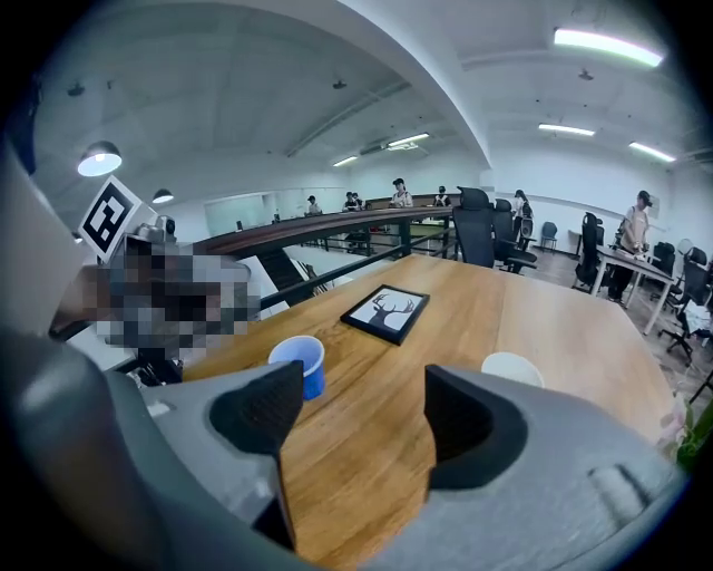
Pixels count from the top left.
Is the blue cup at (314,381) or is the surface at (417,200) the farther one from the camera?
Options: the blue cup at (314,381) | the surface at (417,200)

the surface at (417,200)

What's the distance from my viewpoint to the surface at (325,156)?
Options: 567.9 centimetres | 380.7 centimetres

567.9 centimetres

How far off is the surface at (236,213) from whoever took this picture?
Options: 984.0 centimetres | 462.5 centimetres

462.5 centimetres

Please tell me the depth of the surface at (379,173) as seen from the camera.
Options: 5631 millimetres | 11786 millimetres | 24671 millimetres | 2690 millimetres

5631 millimetres

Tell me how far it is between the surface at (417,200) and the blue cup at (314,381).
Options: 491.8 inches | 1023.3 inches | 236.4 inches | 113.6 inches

236.4 inches

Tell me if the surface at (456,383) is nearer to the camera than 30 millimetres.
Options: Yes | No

No

